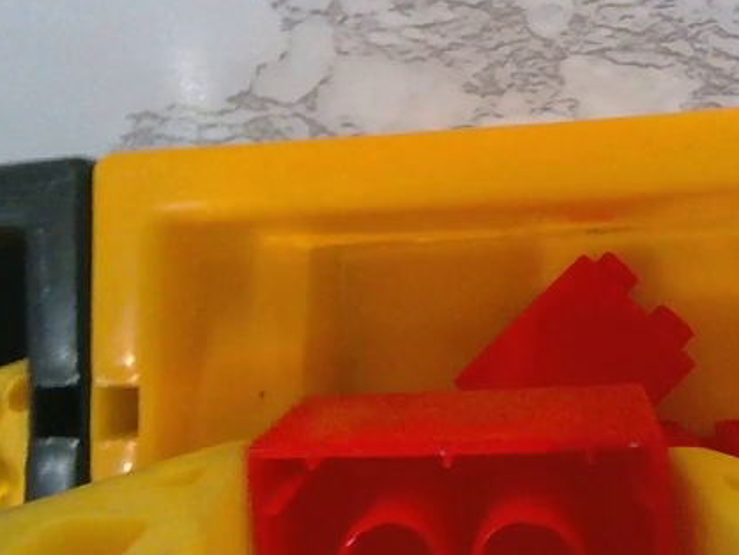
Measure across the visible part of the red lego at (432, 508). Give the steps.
True size ≈ 4.8 cm
Edges: (251, 508), (674, 508)
Size in pixels = 674 - 251 = 423 px
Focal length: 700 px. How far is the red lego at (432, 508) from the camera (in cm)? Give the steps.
Distance from the camera = focal length * true size / size in pixels = 700 * 4.8 / 423 = 7.9 cm
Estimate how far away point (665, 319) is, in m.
0.143
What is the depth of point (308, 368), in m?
0.143
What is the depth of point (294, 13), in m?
0.179
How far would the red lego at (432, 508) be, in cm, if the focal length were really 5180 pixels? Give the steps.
Distance from the camera = focal length * true size / size in pixels = 5180 * 4.8 / 423 = 58.8 cm
